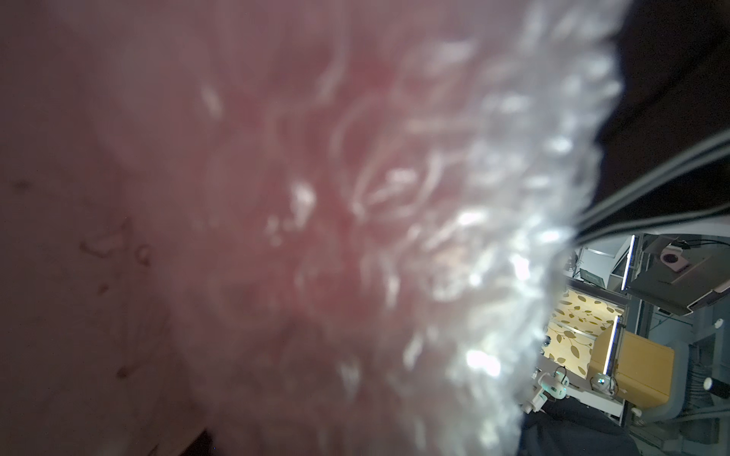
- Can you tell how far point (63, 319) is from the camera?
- Somewhere near 4.5 cm.
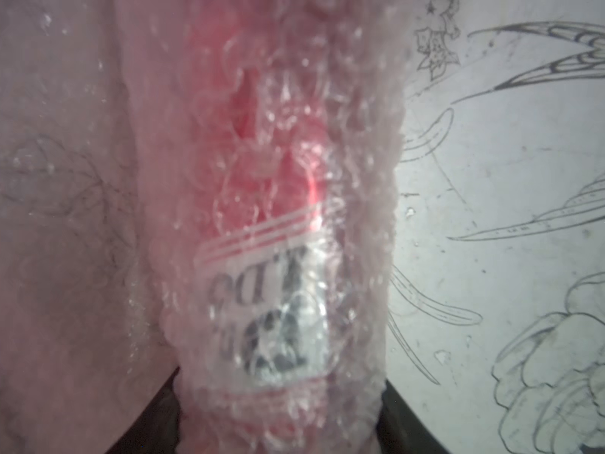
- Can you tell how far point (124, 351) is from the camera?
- Somewhere near 10.4 cm.
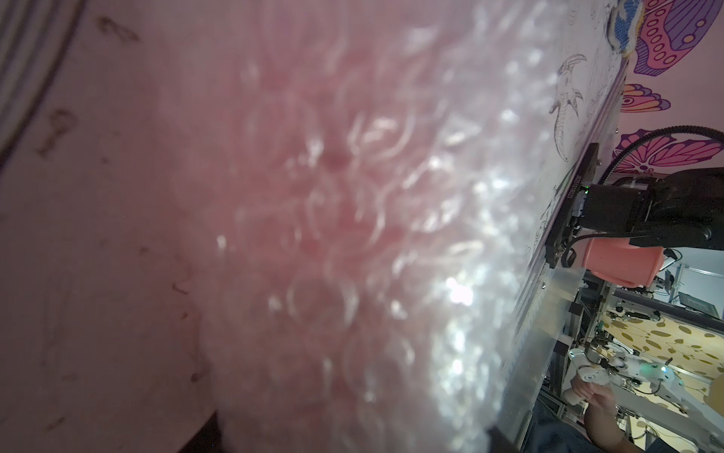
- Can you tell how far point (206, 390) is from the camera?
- Somewhere near 8.0 cm.
